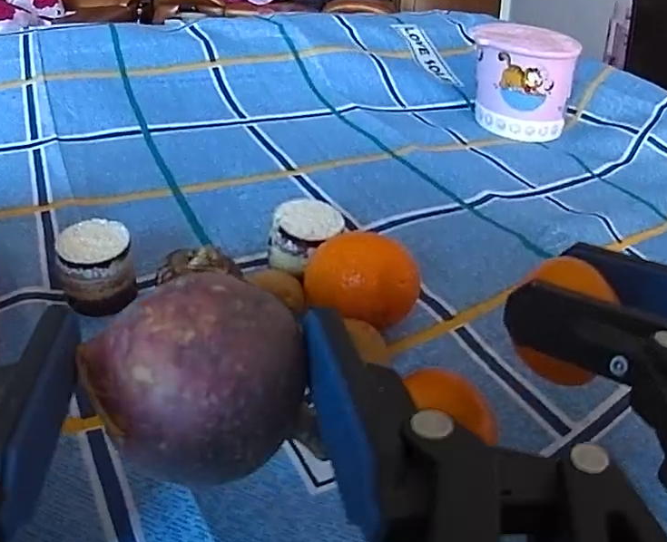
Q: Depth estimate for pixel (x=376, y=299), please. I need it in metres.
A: 0.214 m
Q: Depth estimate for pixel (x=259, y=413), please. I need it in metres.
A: 0.105 m
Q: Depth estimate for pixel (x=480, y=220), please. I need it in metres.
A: 0.319 m
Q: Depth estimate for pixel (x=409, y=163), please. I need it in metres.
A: 0.377 m
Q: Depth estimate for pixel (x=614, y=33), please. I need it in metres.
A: 1.998 m
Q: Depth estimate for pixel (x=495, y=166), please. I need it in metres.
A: 0.397 m
